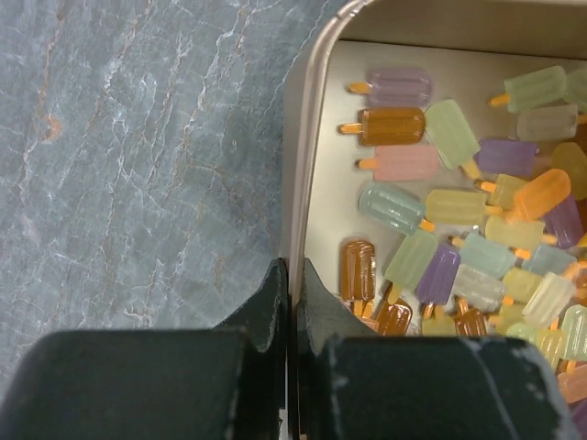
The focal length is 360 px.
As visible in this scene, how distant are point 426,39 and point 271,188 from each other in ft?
0.366

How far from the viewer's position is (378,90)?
0.164m

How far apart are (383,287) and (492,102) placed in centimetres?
10.3

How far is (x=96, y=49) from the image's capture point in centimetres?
22.4

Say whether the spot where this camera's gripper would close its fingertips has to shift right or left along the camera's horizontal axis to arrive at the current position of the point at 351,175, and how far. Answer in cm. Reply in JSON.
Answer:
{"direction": "right", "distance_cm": 2.7}

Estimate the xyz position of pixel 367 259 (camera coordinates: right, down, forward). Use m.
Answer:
(0.034, 0.019, 0.180)

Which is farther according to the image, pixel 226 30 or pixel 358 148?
pixel 226 30

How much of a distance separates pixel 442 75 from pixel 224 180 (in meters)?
0.133

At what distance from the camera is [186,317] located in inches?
9.63

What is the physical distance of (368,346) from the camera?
0.034m

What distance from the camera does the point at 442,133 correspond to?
16.9 cm

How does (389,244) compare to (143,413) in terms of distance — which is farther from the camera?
(389,244)

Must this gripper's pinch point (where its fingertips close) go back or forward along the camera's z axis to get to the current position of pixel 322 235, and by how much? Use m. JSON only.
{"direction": "forward", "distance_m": 0.029}

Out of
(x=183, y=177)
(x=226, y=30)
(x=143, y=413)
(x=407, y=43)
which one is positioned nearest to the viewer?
(x=143, y=413)

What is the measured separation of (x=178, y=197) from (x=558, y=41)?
0.696ft

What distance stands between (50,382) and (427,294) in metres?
0.177

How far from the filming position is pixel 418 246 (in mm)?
180

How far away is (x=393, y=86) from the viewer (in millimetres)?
164

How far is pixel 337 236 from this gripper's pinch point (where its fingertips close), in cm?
3.8

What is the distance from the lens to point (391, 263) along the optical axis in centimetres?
18.2

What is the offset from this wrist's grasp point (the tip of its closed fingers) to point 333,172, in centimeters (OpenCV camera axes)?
(1.8, -4.2, 2.3)

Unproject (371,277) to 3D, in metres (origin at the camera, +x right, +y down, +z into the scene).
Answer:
(0.037, 0.028, 0.182)

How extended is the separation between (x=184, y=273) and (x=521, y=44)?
0.222 m

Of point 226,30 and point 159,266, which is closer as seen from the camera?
point 226,30

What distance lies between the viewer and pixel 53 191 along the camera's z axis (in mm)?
248

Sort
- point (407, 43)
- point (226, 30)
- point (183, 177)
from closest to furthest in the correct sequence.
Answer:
point (407, 43)
point (226, 30)
point (183, 177)

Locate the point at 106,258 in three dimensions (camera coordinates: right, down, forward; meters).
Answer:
(-0.134, 0.026, 0.249)
